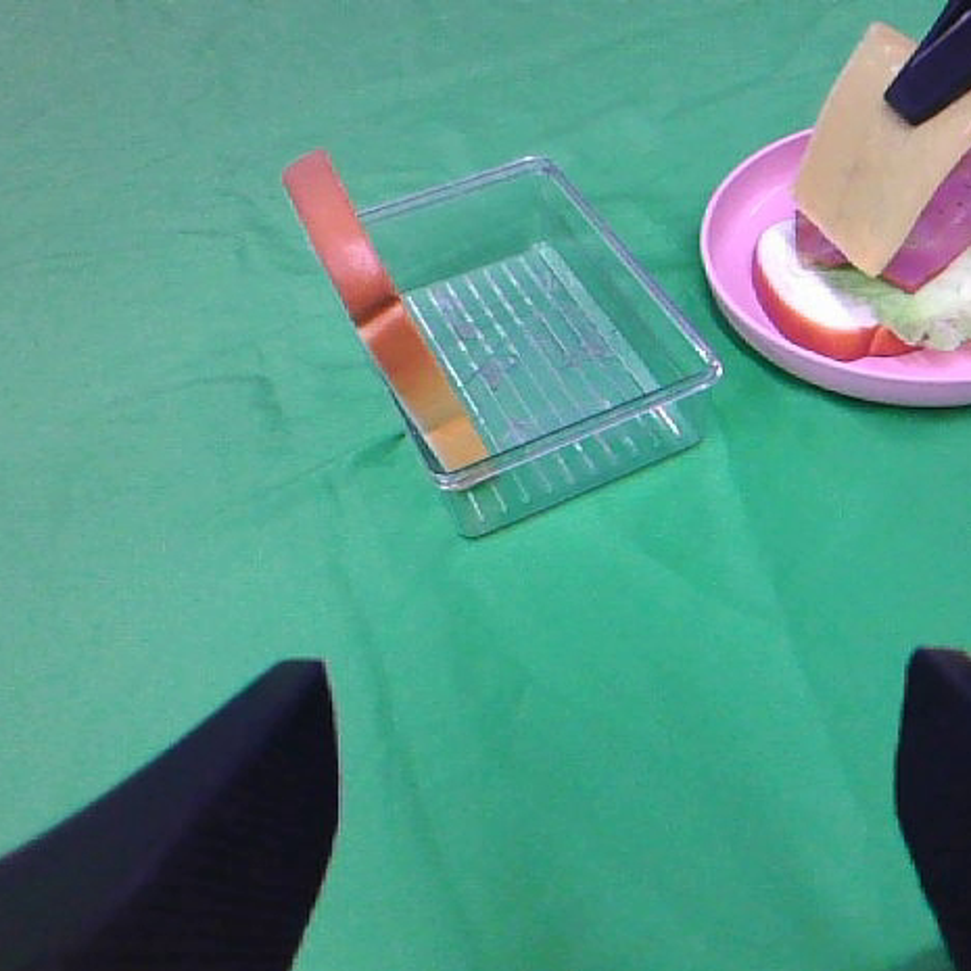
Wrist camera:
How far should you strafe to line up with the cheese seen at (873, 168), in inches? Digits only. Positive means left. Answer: -5
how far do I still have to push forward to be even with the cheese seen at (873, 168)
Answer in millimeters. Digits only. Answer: 374
